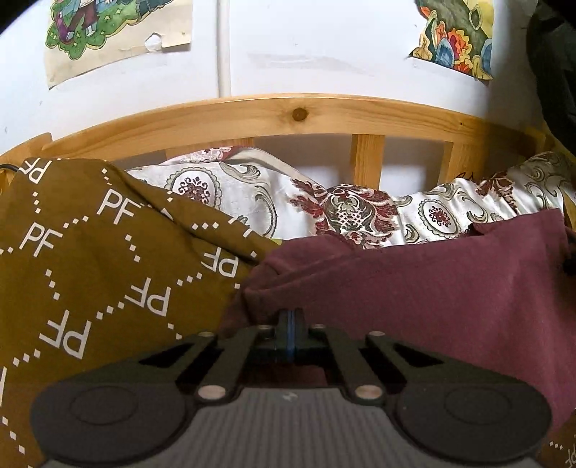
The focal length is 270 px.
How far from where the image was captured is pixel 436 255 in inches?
9.68

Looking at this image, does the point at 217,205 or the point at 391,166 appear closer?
the point at 217,205

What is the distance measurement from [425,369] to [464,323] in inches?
7.17

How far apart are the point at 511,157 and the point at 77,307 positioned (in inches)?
28.34

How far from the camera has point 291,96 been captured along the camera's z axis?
300 mm

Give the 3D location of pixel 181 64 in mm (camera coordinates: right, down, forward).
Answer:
(-157, -265, 293)

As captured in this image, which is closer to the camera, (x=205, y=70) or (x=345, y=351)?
(x=345, y=351)

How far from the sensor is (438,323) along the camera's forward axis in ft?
0.653

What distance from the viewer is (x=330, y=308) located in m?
0.194

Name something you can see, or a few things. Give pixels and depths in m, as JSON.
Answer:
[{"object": "wooden bed rail", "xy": [288, 115], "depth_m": 0.311}, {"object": "maroon garment", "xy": [432, 288], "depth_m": 0.222}]

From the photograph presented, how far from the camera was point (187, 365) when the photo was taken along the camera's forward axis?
0.230ft

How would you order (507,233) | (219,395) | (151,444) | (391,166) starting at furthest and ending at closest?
1. (391,166)
2. (507,233)
3. (219,395)
4. (151,444)

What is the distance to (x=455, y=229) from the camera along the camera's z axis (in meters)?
0.326

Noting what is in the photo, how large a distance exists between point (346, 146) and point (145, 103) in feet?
1.021

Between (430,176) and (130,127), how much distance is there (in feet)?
1.675

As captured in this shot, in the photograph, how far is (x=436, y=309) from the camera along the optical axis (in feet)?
0.683

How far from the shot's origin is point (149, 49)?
0.862 feet

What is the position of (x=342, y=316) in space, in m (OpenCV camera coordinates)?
(0.040, 0.052, 0.196)
